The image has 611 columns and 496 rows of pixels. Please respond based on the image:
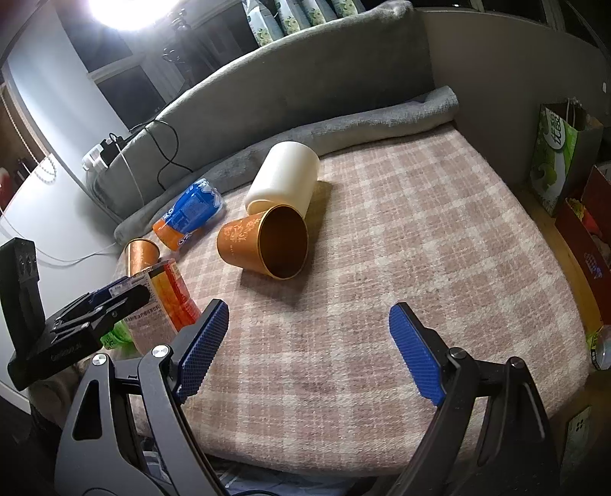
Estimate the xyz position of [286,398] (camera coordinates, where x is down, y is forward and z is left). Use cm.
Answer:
(13.0, 16.3, 1.6)

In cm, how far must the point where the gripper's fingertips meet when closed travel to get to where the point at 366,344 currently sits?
7.4

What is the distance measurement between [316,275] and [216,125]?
1.049ft

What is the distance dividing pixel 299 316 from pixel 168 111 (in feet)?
1.36

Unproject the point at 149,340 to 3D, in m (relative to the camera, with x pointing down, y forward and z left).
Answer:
(0.084, 0.157, 0.135)

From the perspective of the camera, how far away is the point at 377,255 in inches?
8.46

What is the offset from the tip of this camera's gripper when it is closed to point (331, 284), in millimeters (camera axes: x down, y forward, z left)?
(3, 86, -21)

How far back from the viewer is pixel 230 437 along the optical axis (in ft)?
0.50

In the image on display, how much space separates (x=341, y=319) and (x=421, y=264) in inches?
3.32

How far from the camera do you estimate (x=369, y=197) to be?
0.868 ft

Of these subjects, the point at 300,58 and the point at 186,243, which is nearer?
the point at 300,58

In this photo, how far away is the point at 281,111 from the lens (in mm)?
344

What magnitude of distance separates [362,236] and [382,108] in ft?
0.69

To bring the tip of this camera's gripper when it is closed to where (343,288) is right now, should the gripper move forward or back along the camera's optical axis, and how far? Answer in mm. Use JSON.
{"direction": "forward", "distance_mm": 78}

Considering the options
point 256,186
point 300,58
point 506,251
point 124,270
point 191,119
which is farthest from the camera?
point 124,270

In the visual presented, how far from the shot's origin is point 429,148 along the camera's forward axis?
27.1 centimetres

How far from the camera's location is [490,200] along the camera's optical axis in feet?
0.62

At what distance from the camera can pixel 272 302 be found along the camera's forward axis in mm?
231

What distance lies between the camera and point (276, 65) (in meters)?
0.28

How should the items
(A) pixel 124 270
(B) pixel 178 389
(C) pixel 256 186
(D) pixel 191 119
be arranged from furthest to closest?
(A) pixel 124 270, (D) pixel 191 119, (C) pixel 256 186, (B) pixel 178 389

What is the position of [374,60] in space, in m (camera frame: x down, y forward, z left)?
(-0.273, 0.267, -0.102)

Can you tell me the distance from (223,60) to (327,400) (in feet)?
4.24

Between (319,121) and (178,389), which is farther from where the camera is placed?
(319,121)

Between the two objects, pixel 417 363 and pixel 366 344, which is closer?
pixel 417 363

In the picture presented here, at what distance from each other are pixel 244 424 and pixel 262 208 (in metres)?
0.21

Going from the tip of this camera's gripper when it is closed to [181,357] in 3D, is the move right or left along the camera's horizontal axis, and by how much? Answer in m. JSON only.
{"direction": "left", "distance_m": 0.046}

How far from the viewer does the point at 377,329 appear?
0.565 ft
